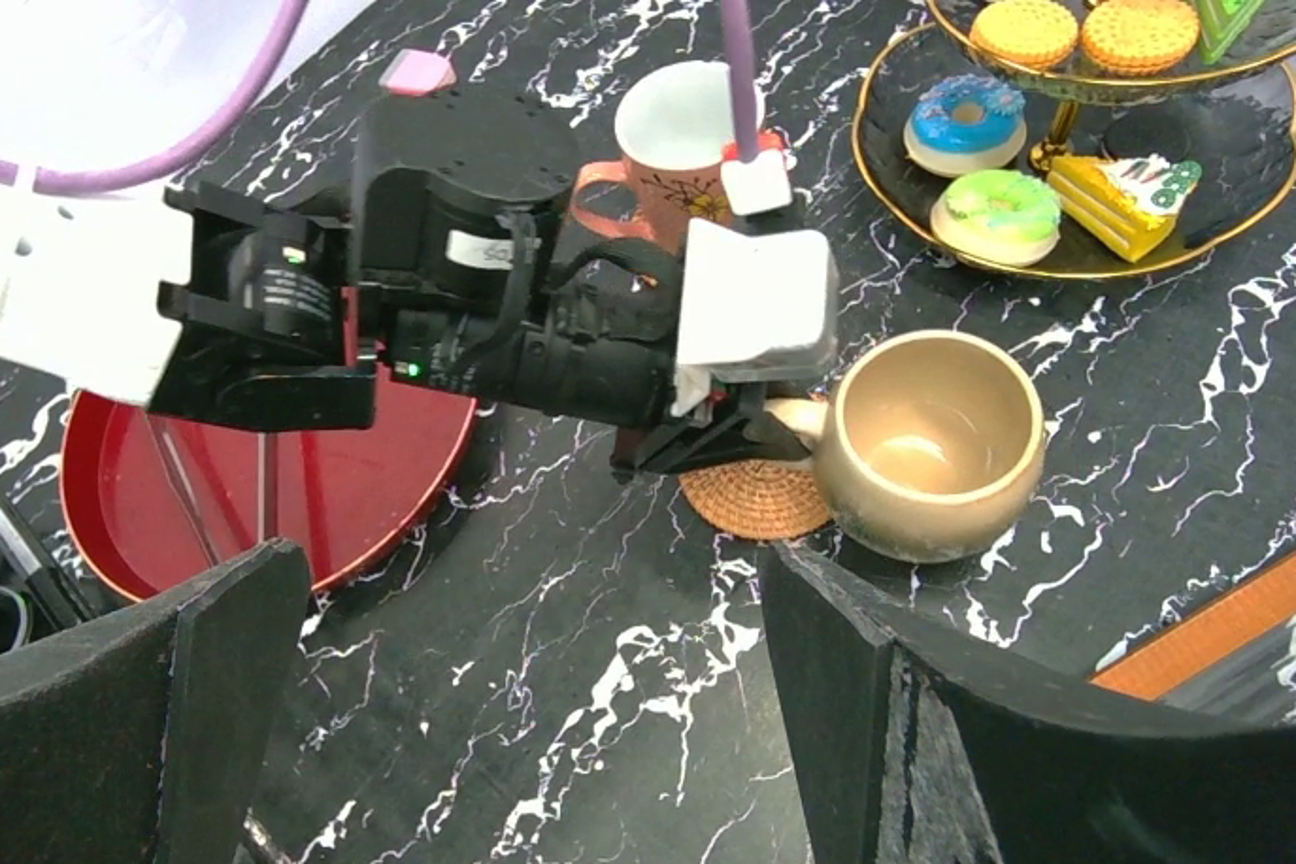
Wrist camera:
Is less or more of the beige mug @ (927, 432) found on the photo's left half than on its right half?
less

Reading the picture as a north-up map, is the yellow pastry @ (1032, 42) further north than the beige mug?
yes

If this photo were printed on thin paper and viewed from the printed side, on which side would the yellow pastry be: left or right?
right

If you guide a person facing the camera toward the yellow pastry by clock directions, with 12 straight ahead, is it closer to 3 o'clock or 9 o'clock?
9 o'clock

